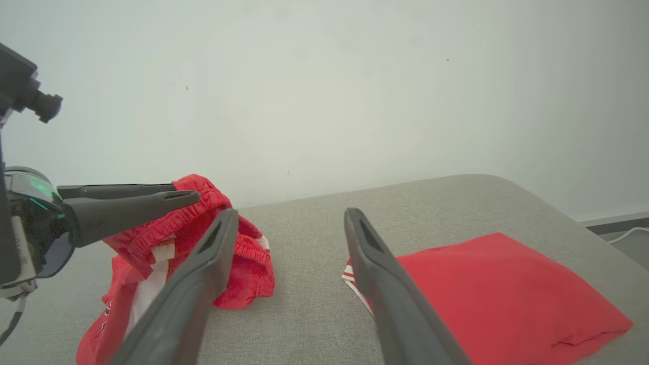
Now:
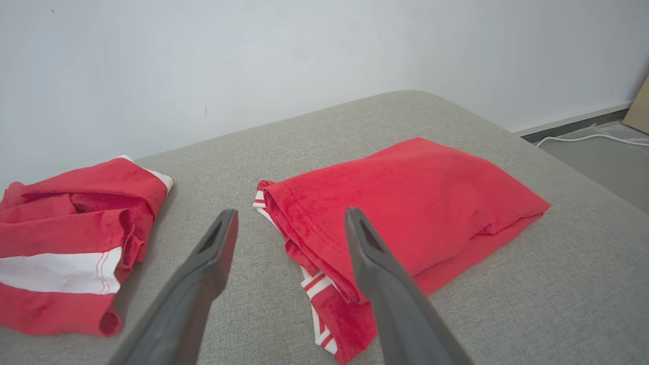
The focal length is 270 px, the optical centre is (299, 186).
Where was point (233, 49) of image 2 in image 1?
[321, 125]
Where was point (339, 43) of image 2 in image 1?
[416, 125]
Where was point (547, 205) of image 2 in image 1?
[631, 322]
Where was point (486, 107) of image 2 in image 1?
[565, 192]
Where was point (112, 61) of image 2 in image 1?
[223, 128]
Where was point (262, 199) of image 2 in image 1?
[350, 273]
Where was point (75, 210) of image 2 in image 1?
hidden
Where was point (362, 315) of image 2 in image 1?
out of view
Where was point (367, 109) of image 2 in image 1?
[443, 192]
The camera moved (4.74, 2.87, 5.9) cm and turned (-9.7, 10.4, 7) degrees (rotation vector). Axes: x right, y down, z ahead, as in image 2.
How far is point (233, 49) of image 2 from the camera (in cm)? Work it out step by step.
Match in image 1: (321, 125)
Lens distortion: small
With the camera's turn undone = (321, 125) rotated by (9.7, -10.4, -7) degrees = (261, 75)
Parallax in x = 261 − 233 = 28 px
Pixels from centre = 261 − 299 = -38 px
Depth = (focal length × move right − pixels from centre × move ahead) ÷ parallax = (270 × 4.74 − (-38) × 5.9) ÷ 28 = (1279.8 − (-224.2)) ÷ 28 = 1504 ÷ 28 = 53.7 cm
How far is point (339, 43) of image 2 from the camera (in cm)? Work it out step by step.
Match in image 1: (416, 125)
Lens distortion: small
With the camera's turn undone = (416, 125) rotated by (9.7, -10.4, -7) degrees = (355, 69)
Parallax in y = 69 − 43 = 26 px
Pixels from centre = 69 − 186 = -117 px
Depth = (focal length × move down − pixels from centre × move ahead) ÷ parallax = (270 × 2.87 − (-117) × 5.9) ÷ 26 = (774.9 − (-690.3)) ÷ 26 = 1465.2 ÷ 26 = 56.4 cm
